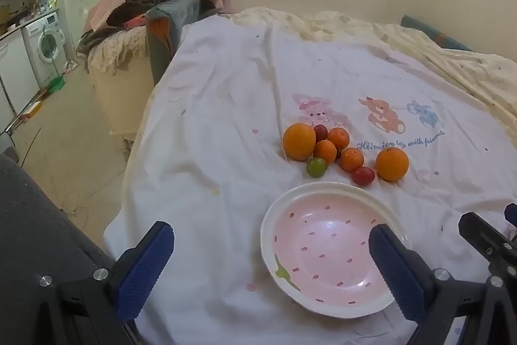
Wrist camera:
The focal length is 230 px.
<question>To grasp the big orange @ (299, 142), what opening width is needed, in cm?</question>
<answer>5.6 centimeters</answer>
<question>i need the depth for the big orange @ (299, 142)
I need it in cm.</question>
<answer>37.7 centimeters</answer>
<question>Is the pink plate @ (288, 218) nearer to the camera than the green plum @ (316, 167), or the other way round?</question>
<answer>The pink plate</answer>
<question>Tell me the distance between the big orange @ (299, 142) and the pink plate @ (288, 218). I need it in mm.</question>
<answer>134 millimeters</answer>
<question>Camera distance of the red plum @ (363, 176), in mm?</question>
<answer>362 millimeters</answer>
